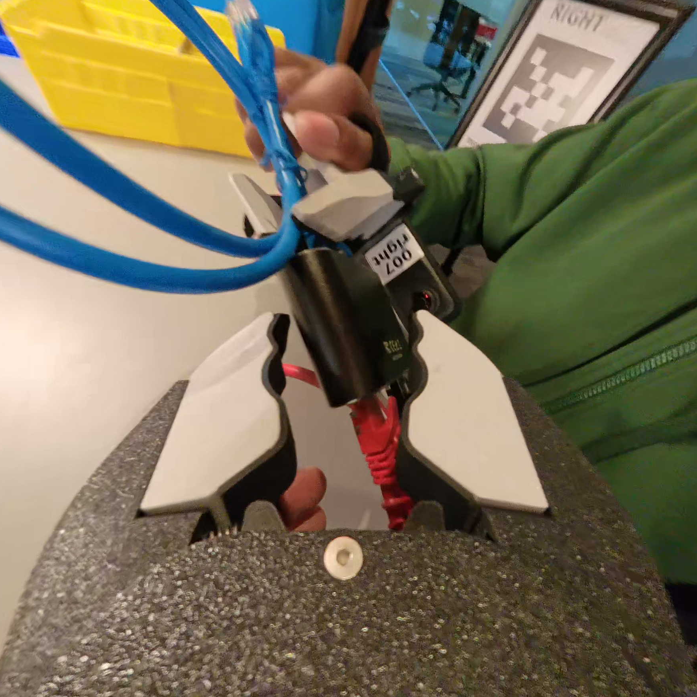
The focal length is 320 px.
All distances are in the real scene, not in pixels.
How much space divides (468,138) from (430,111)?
3.631 m

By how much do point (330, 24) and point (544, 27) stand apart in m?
0.478

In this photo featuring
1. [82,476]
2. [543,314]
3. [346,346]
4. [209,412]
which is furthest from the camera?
[543,314]

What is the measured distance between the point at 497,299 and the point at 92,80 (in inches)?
19.88

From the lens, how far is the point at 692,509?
0.755 feet

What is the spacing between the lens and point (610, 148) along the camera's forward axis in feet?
1.062

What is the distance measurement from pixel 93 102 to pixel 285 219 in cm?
43.6

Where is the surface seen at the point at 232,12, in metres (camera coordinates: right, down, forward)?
(-0.050, -0.145, 0.133)

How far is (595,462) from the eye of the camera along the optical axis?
10.41 inches

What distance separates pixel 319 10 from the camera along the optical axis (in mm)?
654

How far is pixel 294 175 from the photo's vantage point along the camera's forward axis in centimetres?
12.8

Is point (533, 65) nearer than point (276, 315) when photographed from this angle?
No

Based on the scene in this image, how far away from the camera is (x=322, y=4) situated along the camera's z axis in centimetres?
65.4

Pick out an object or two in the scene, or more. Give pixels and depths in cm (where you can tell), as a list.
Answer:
- blue cord (136,198)
- yellow bin (100,69): 33.4 cm
- switch (348,329): 10.2 cm
- red cord (379,441)

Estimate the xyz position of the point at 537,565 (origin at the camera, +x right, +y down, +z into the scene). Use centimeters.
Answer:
(3.1, 3.5, 5.4)

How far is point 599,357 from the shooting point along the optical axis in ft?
0.892

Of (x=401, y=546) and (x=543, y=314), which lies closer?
(x=401, y=546)

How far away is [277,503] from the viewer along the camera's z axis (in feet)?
0.453
